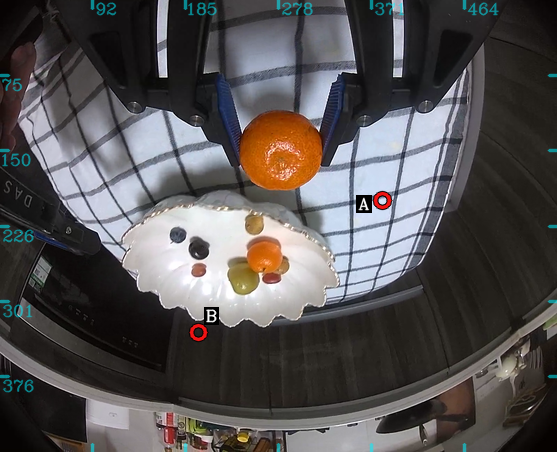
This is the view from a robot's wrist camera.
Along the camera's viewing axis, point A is 24.9cm out.
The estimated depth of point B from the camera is 71.1cm.
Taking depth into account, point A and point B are 80.8cm apart.
